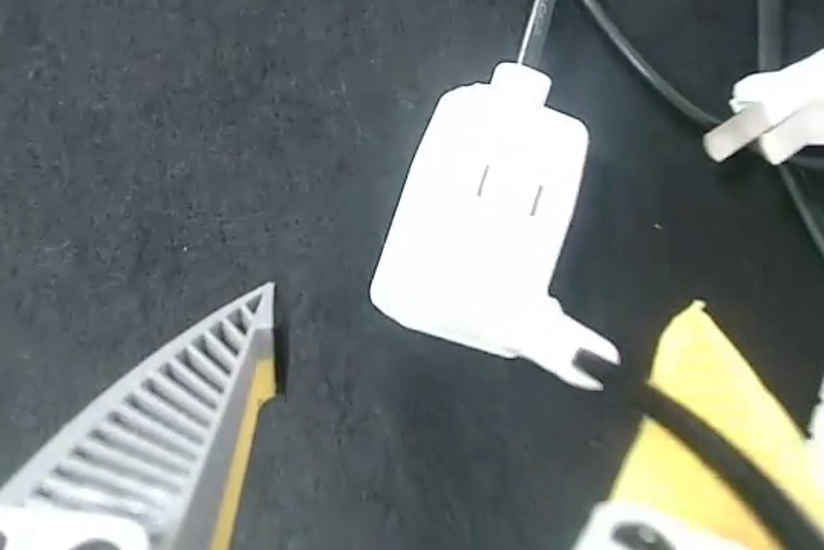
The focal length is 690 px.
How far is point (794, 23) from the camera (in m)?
0.149
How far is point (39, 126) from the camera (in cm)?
17.4
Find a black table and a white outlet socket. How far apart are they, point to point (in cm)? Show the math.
Black table: at (72, 69), depth ≈ 17.4 cm
White outlet socket: at (487, 216), depth ≈ 13.0 cm
Offset across the image ≈ 9.9 cm
Depth offset = 17.4 − 13.0 = 4.4 cm
Straight-line distance = √(offset across the image² + depth offset²) = √(9.9² + 4.4²) = 10.8 cm
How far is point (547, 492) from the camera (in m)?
0.148
